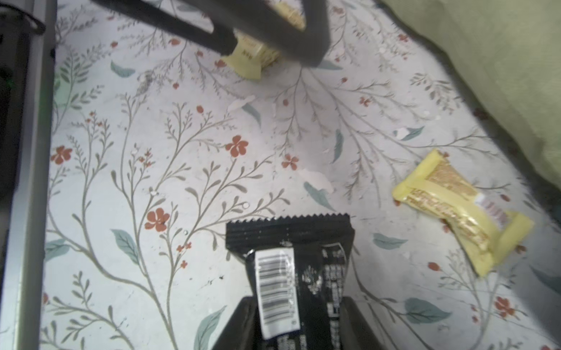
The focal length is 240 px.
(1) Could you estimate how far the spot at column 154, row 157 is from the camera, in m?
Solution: Approx. 0.198 meters.
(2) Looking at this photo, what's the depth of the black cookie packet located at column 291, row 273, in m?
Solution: Approx. 0.089 meters.
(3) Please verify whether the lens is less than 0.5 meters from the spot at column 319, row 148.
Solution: Yes.
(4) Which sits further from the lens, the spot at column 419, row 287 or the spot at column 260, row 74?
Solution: The spot at column 260, row 74.
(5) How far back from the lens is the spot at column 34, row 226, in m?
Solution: Approx. 0.169 meters.
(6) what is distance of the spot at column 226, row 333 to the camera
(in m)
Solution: Approx. 0.075 meters.
